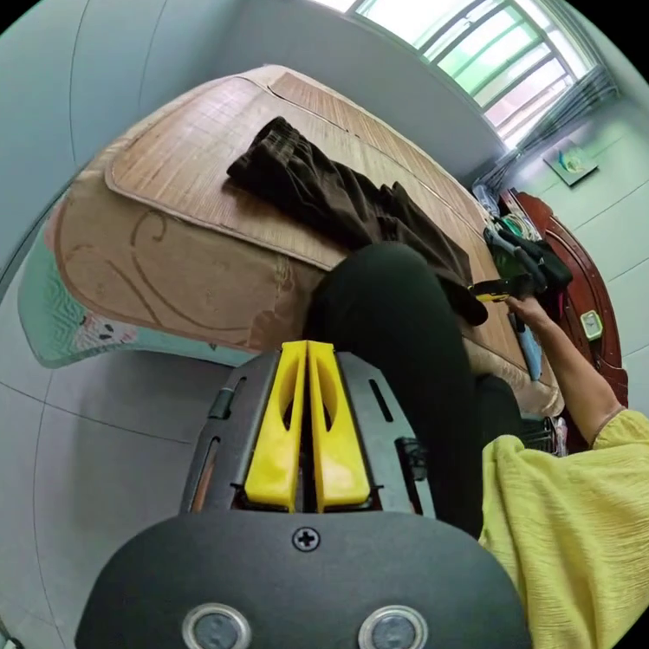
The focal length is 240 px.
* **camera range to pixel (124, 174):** 233 mm
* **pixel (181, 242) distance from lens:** 289 mm
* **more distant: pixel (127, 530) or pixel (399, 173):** pixel (399, 173)
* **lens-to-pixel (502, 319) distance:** 884 mm
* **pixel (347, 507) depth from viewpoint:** 57 mm
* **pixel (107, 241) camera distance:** 241 mm
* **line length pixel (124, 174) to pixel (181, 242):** 141 mm
